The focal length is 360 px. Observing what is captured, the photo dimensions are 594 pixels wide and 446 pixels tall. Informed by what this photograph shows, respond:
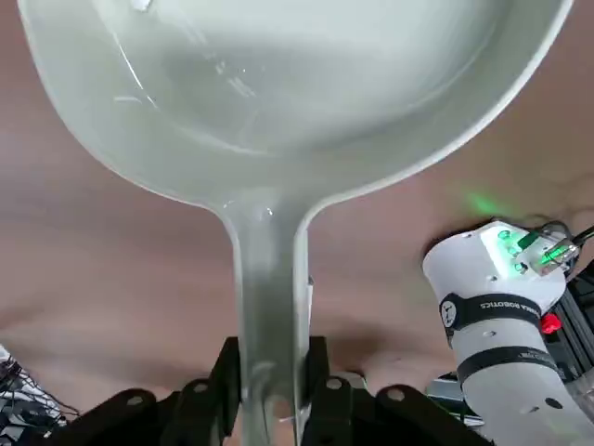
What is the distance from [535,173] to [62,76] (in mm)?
526

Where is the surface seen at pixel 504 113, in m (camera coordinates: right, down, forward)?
(0.243, -0.130, 0.419)

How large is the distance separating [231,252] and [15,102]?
14.30 inches

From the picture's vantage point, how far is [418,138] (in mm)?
155

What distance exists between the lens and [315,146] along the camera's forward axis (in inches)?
7.10

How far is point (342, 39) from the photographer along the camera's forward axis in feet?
0.569

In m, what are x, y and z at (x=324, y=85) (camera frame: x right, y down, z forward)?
(0.013, -0.070, 0.180)

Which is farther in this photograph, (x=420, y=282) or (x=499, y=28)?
(x=420, y=282)

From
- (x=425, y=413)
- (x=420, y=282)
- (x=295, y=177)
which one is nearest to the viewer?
(x=425, y=413)

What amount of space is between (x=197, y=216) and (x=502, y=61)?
0.500 metres

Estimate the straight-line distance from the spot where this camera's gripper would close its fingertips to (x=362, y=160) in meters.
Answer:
0.092

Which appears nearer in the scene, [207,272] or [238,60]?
[238,60]

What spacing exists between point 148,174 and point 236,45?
82mm

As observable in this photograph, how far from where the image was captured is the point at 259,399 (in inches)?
5.37

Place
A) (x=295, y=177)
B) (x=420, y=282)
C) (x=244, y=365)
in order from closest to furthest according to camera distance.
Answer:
(x=244, y=365) → (x=295, y=177) → (x=420, y=282)

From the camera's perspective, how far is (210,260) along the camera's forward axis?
65.1cm

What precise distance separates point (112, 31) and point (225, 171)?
9.0cm

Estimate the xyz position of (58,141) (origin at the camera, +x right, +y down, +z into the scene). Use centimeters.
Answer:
(-33.0, -11.4, 49.1)

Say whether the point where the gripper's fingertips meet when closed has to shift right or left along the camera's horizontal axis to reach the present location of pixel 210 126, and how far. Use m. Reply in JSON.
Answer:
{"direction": "left", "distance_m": 0.037}

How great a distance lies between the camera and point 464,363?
0.456 metres

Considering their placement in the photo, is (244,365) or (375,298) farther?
(375,298)

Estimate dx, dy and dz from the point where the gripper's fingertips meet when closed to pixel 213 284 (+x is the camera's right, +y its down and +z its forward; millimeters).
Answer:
(-157, 63, 549)

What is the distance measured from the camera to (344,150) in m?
0.175

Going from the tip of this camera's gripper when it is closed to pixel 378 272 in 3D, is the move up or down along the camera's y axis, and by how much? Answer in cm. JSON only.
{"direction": "down", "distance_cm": 3.1}

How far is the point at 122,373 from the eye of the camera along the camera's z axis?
41.54 inches

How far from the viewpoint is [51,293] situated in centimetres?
77.0

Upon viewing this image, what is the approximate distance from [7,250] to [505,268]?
852 mm
